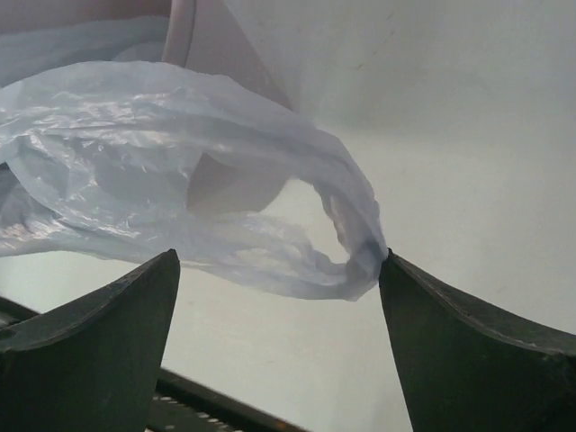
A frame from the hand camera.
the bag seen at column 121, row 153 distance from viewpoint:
170 millimetres.
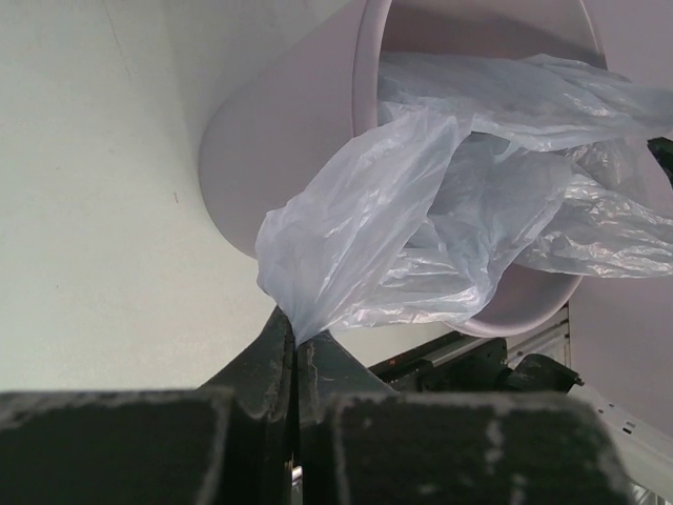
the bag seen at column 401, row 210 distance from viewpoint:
132 millimetres.
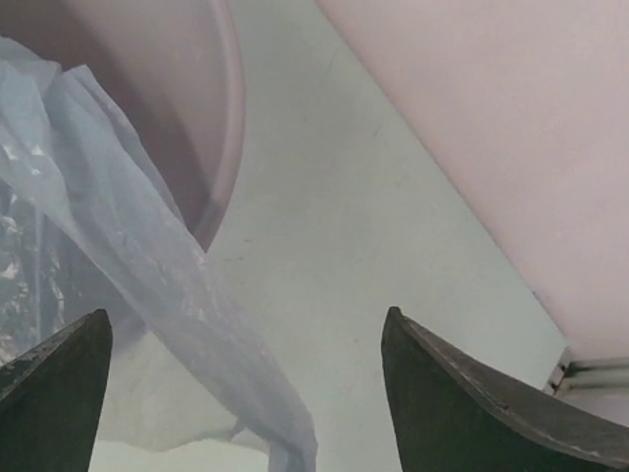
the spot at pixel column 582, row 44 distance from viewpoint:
527 millimetres.
